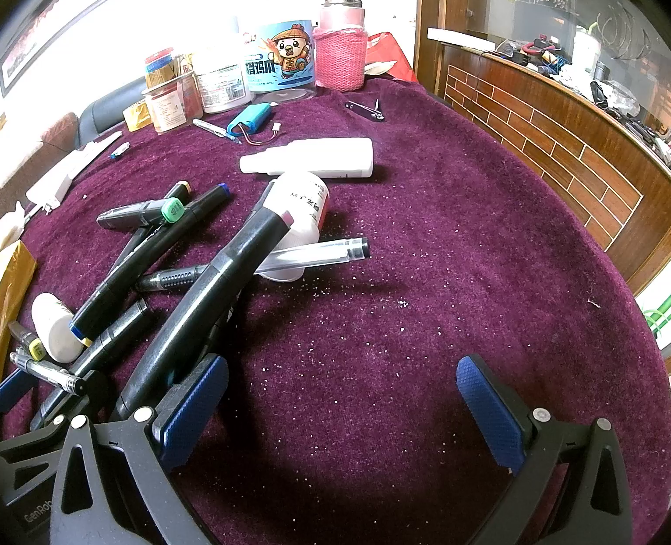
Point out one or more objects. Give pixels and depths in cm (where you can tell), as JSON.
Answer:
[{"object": "nail clipper", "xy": [365, 109], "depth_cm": 26.9}, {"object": "black marker", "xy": [216, 286], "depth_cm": 9.3}, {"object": "wooden counter", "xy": [557, 128]}, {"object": "pink-sleeved bottle", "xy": [341, 49], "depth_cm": 28.2}]

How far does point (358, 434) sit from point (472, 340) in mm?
69

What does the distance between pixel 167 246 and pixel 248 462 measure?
132mm

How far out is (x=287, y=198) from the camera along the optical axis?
130mm

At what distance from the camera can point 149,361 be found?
0.276 ft

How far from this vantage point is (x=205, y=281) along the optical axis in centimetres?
9.3

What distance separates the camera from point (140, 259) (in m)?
0.13

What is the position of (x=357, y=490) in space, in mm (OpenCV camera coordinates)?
(8, 84, 79)

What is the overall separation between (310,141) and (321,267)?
9.9 cm

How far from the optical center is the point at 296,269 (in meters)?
0.13

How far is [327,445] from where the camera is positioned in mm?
91

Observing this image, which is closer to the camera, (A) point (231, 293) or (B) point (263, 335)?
(A) point (231, 293)

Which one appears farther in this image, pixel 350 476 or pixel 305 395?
pixel 305 395

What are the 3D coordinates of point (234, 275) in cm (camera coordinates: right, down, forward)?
(-3.8, 0.1, 9.6)

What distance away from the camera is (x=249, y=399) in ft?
0.34

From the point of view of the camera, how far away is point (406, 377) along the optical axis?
0.11 m

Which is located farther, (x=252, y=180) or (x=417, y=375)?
(x=252, y=180)

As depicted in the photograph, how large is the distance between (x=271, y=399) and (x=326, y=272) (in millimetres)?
71
